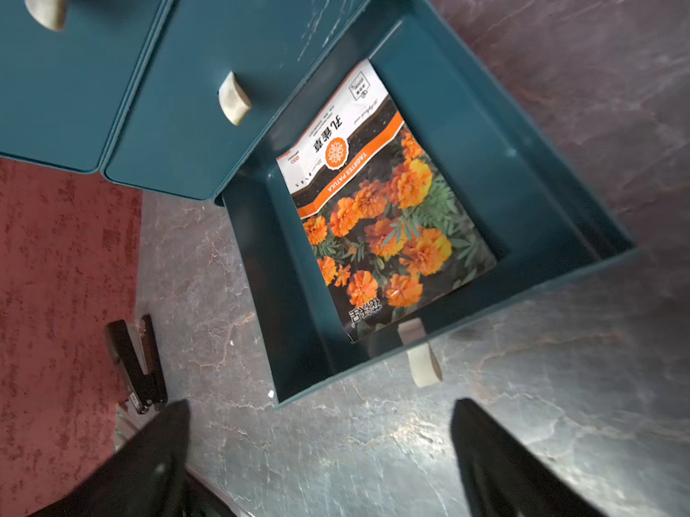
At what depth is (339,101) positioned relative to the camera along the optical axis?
0.237 metres

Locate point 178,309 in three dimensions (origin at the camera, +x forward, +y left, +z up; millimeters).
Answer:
(417, 254, -71)

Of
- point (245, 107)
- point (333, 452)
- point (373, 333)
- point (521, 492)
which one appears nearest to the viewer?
point (521, 492)

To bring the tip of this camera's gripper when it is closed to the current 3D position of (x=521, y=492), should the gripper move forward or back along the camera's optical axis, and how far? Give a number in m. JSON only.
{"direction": "back", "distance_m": 0.026}

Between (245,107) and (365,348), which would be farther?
(365,348)

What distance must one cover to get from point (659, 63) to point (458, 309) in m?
0.139

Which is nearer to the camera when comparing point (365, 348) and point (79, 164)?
point (79, 164)

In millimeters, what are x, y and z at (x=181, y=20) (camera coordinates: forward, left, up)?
(119, 72, 98)

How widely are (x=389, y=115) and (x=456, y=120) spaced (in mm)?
46

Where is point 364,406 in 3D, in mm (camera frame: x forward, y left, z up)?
(219, -13, -102)

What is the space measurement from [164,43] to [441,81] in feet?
0.544

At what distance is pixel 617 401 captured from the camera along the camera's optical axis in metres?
0.145

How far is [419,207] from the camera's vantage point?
19.8 cm

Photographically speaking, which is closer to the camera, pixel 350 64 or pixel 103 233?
pixel 350 64

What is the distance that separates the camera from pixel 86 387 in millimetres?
513

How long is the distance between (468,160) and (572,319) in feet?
0.318

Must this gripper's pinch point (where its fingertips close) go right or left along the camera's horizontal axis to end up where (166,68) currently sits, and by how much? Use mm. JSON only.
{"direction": "left", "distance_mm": 78}

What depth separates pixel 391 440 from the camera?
0.205 m

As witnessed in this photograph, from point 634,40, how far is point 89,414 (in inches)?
32.19

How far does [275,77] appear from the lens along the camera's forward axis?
6.24 inches

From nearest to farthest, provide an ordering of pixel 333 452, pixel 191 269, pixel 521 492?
pixel 521 492 < pixel 333 452 < pixel 191 269

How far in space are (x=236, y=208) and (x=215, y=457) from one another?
0.279 m

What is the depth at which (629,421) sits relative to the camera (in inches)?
5.62

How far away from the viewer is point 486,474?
0.083 m

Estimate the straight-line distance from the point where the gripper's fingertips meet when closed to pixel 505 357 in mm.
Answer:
122

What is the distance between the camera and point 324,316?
0.785 ft

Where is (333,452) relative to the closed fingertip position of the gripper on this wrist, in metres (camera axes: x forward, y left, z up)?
(0.137, 0.001, -0.094)
